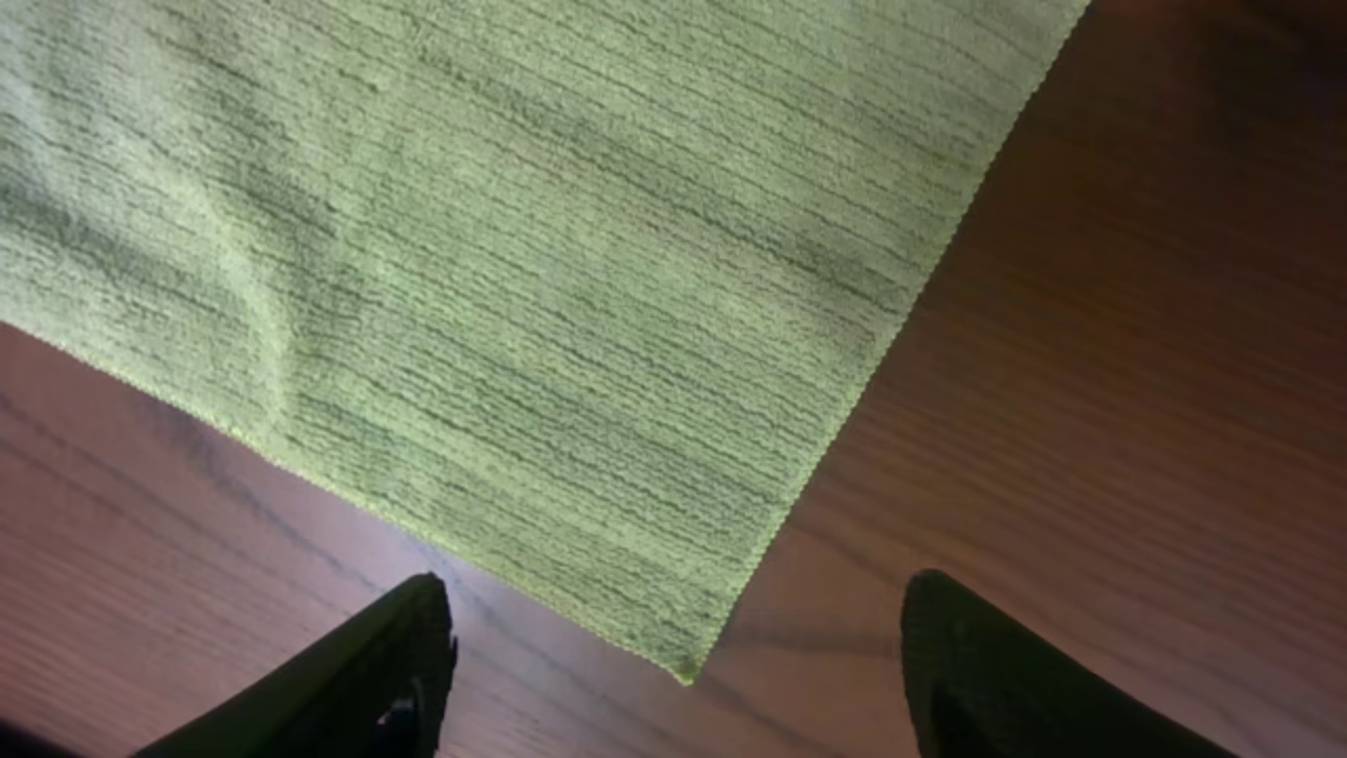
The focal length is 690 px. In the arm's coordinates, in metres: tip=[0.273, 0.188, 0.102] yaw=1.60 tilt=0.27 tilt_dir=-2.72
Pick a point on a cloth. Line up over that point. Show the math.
Cloth: pixel (508, 245)
Where the gripper would land: (709, 424)
Offset right in the picture ~ -0.060 m
Offset up in the picture ~ 0.053 m
Picture right, in the arm's axes = (cos(yaw), sin(yaw)) = (cos(1.60), sin(1.60)) = (-0.029, 1.000)
Picture up, in the arm's axes = (-sin(yaw), cos(yaw)) = (-1.000, -0.029)
Move = offset right * picture right + offset up * picture up = -0.060 * (-0.029, 1.000) + 0.053 * (-1.000, -0.029) = (-0.051, -0.062) m
Goal = tip + move = (0.273, 0.188) + (-0.051, -0.062) = (0.222, 0.126) m
Distance to move = sqrt((-0.051)**2 + (-0.062)**2) = 0.080 m
Lined up already (within 0.02 m)? 0.080 >= 0.02, so no
